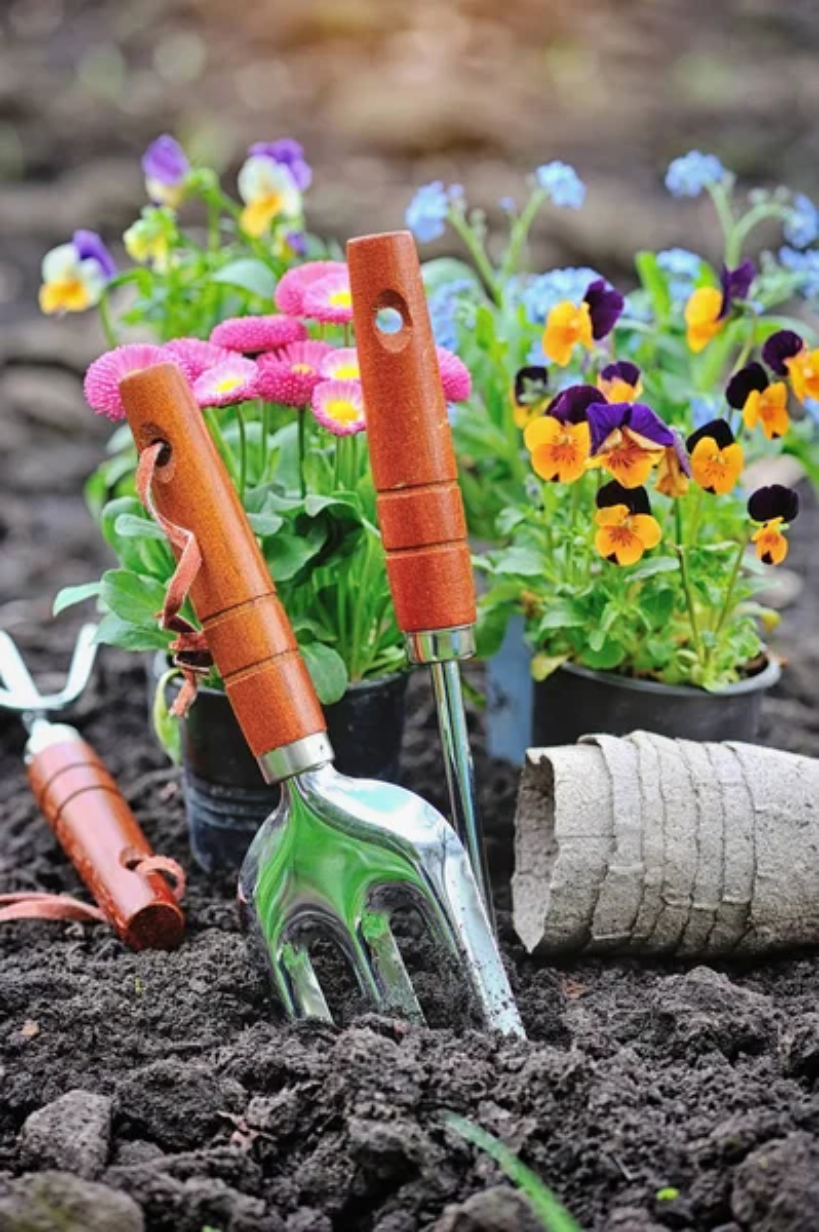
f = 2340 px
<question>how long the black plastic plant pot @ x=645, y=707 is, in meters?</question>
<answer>It's 0.097 m long.</answer>
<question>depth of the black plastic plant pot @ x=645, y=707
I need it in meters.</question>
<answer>I'd estimate 0.987 m.</answer>
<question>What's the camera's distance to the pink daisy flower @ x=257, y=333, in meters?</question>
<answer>0.922 m or so.</answer>
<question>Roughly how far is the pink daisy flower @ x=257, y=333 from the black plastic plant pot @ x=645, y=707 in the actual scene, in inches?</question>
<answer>They're about 9.0 in apart.</answer>
